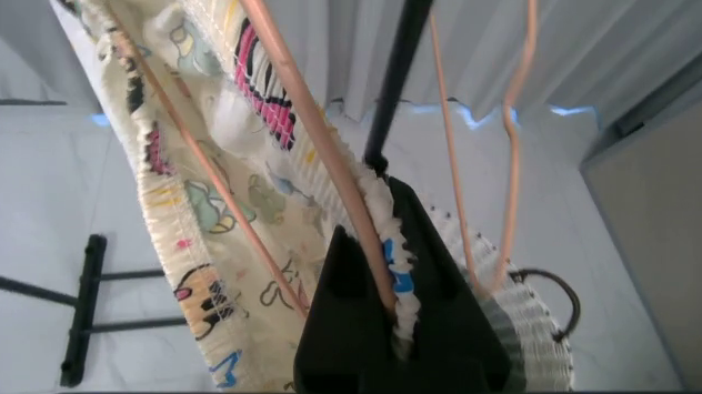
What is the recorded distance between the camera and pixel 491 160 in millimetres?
1351

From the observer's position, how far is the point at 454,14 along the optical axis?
1054mm

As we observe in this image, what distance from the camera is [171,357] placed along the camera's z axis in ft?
3.170

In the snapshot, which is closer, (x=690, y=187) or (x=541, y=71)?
(x=690, y=187)

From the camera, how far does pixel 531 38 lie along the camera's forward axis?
3.572ft

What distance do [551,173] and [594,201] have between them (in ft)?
0.593

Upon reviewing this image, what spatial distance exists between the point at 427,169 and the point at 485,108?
0.366 m

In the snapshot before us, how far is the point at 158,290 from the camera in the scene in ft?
3.388

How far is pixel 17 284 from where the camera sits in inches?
29.25

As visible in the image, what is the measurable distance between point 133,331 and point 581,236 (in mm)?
1446

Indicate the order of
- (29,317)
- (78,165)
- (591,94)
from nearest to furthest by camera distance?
(29,317) < (78,165) < (591,94)

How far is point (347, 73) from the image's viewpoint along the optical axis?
1.180m

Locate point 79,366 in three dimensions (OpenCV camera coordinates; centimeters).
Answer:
(-70.0, 43.8, 91.2)

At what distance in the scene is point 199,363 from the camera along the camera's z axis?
966 mm

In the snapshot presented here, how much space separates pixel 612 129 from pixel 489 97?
56.5 centimetres

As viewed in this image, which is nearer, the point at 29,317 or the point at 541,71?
the point at 29,317

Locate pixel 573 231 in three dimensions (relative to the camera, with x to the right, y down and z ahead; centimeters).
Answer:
(77.8, 12.0, 126.4)

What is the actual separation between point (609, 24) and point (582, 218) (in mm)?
631

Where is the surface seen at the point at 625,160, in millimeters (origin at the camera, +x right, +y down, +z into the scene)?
(927, -124, 1218)

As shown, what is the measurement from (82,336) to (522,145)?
155.1 centimetres

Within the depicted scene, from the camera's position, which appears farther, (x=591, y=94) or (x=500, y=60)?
(x=591, y=94)

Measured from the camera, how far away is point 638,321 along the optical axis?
1.148 m

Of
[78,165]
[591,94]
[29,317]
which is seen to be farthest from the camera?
[591,94]
